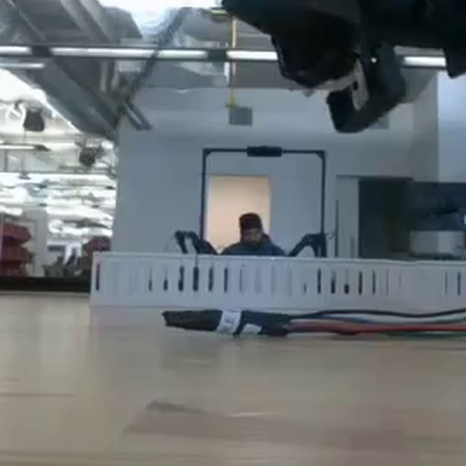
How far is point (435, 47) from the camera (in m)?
0.420
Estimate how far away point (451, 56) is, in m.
0.436
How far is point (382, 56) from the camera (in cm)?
32.6
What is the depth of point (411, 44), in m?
0.406
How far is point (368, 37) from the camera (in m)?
0.383
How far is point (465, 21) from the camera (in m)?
0.404
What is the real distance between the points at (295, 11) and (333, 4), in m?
0.023
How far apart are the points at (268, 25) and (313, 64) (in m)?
0.040
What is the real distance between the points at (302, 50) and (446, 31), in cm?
11.7
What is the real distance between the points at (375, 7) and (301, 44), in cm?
5.3
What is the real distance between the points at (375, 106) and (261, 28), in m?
0.084
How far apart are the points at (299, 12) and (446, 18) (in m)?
0.126
